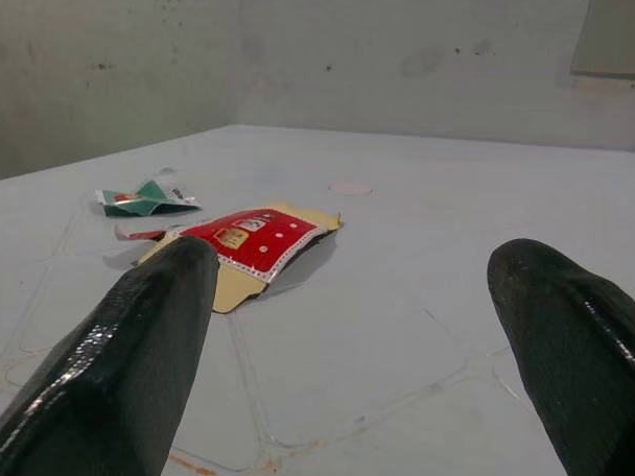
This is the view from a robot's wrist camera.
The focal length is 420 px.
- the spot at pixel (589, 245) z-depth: 347 millimeters
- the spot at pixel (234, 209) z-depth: 404 millimeters
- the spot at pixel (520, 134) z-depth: 835 millimeters
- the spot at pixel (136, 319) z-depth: 64 millimeters
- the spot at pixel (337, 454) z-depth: 158 millimeters
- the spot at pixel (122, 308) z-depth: 66 millimeters
